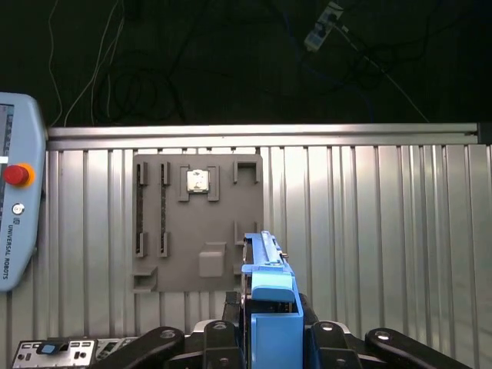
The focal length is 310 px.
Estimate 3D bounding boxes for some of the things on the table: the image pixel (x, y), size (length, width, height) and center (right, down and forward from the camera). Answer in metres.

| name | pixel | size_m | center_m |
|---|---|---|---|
| gray control box | [193, 214] | [0.217, 0.198, 0.148] | [-0.070, 0.057, 0.419] |

